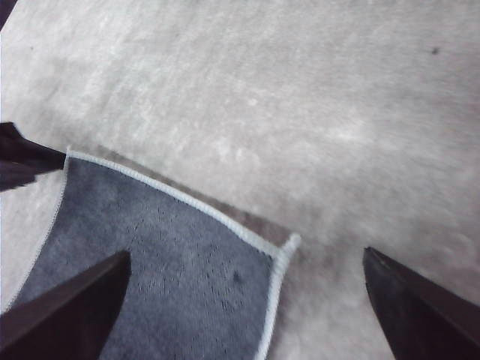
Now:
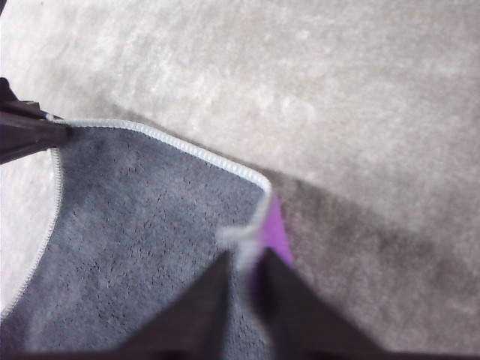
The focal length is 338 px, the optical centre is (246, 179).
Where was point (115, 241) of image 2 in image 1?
[96, 263]
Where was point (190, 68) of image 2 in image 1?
[167, 119]
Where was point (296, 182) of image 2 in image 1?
[245, 214]
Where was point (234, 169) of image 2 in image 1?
[198, 205]
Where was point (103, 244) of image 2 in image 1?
[86, 267]
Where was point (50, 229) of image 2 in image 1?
[36, 254]
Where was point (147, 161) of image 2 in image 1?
[127, 195]
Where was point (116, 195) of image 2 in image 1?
[98, 224]
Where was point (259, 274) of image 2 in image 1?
on the gripper
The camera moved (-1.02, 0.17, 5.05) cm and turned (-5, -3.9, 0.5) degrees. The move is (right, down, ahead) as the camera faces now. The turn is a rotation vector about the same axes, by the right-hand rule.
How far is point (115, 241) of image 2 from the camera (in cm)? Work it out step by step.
In image 1: (96, 263)
Lens distortion: small
With the camera's turn undone = (96, 263) rotated by (5, 3.9, -0.5) degrees = (126, 232)
Disparity in x = 126 - 115 = 11 px
Pixels from centre = 126 - 246 = -120 px
Depth = (focal length * move right - pixels from centre * move ahead) / disparity = (338 * (-1.02) - (-120) * 5.05) / 11 = (-344.76 - (-606)) / 11 = 261.24 / 11 = 23.7 cm
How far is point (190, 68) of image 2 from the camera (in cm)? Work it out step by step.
In image 1: (167, 119)
Lens distortion: small
With the camera's turn undone = (167, 119) rotated by (5, 3.9, -0.5) degrees = (189, 90)
Disparity in y = 90 - 68 = 22 px
Pixels from centre = 90 - 179 = -89 px
Depth = (focal length * move down - pixels from centre * move ahead) / disparity = (338 * 0.17 - (-89) * 5.05) / 22 = (57.46 - (-449.45)) / 22 = 506.91 / 22 = 23.0 cm
